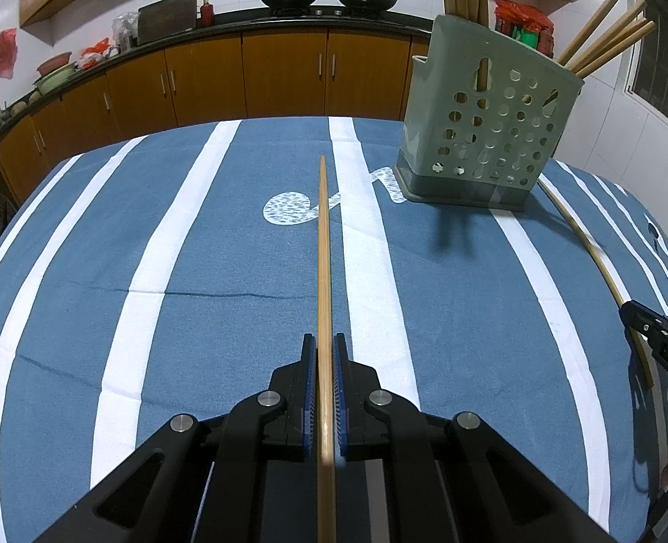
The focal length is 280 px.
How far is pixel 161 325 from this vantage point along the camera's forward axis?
0.434 feet

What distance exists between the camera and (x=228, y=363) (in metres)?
0.124

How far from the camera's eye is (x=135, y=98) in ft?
3.229

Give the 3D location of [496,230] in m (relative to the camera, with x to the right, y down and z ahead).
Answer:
(0.132, -0.033, 0.202)

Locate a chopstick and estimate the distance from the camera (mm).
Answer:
[323,258], 159 mm

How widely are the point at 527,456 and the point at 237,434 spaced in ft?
0.456

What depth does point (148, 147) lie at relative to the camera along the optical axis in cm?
26.0

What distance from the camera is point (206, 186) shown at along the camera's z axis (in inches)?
8.31

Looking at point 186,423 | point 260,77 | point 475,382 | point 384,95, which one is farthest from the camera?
point 384,95

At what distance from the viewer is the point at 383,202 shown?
0.210 metres

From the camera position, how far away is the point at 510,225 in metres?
0.209

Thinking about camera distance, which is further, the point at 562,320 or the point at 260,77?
the point at 260,77

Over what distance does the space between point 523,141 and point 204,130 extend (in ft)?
1.082

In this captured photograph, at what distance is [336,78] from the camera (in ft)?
3.639

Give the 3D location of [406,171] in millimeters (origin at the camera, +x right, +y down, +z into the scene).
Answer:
(59, -81, 216)

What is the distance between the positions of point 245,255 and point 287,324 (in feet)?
0.178

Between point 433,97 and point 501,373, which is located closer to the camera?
point 501,373

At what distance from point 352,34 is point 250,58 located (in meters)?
0.474
